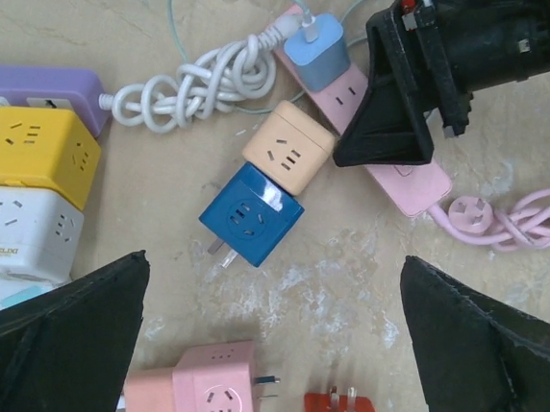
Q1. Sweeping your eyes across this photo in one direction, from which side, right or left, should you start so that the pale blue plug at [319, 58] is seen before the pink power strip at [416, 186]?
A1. left

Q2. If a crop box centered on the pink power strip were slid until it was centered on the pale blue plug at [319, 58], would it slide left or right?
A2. left

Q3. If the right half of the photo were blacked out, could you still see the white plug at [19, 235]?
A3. yes

